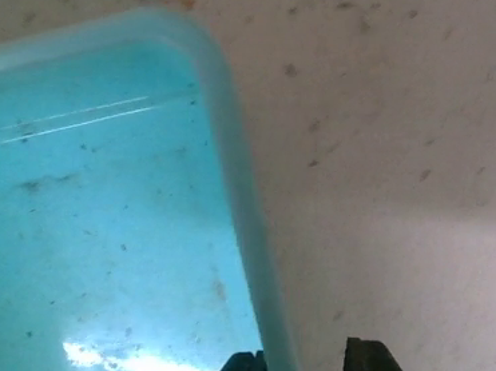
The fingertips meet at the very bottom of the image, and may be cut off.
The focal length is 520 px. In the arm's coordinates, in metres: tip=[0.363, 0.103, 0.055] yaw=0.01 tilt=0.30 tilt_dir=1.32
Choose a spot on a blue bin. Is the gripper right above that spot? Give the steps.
Blue bin: at (43, 274)
Where the gripper would land: (287, 293)
Offset right in the picture ≈ -0.061 m
Offset up in the picture ≈ 0.007 m
Picture right, in the arm's axes = (cos(yaw), sin(yaw)) = (cos(0.01), sin(0.01)) = (1.000, 0.010)
Picture up, in the arm's axes = (-sin(yaw), cos(yaw)) = (-0.010, 1.000)
Move = offset right * picture right + offset up * picture up = -0.061 * (1.000, 0.010) + 0.007 * (-0.010, 1.000) = (-0.061, 0.006) m
New position = tip + move = (0.363, 0.103) + (-0.061, 0.006) = (0.302, 0.109) m
Distance to move = sqrt((-0.061)^2 + 0.006^2) = 0.061 m
Lined up (within 0.02 m)? 0.061 >= 0.02, so no
